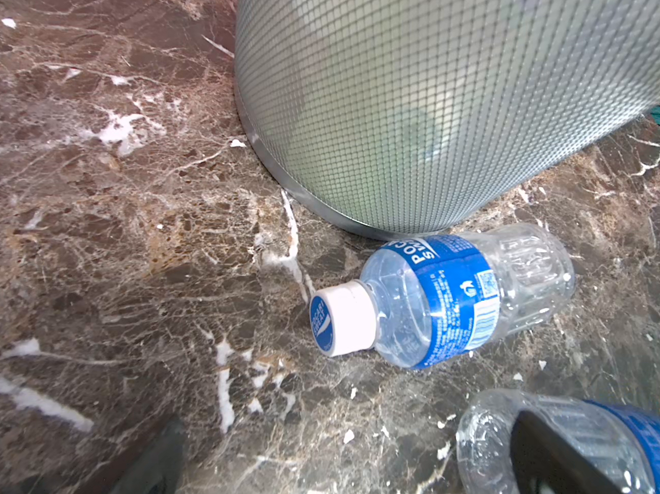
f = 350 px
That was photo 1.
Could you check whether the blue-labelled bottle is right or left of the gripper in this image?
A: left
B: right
B: right
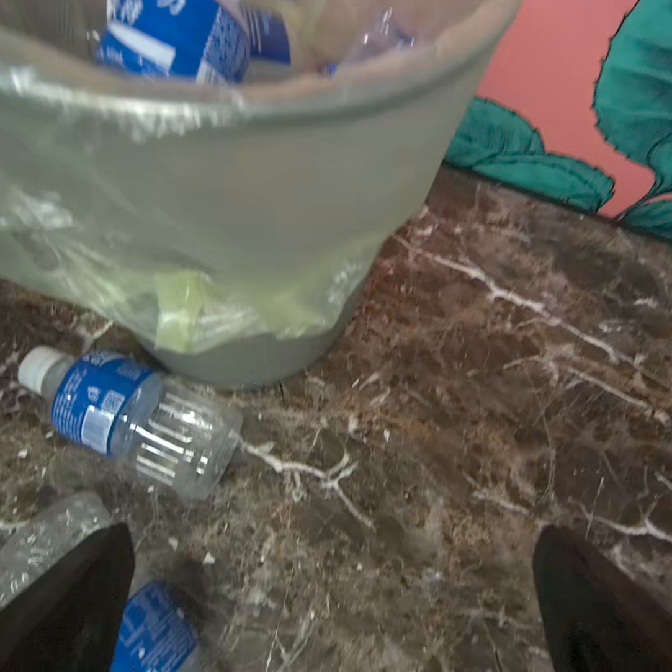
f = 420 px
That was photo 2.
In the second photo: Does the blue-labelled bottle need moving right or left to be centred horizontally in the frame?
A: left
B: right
B: right
